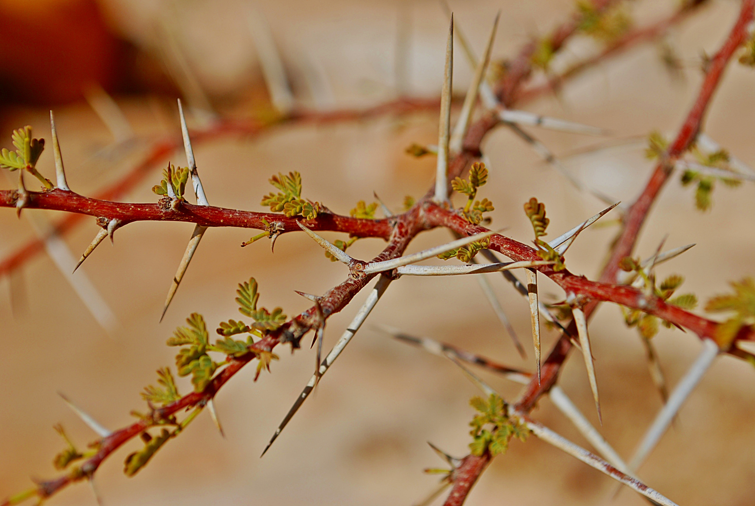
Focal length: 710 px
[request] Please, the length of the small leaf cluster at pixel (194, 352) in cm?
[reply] 1.4
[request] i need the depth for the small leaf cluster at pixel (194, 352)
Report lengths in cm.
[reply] 13.1
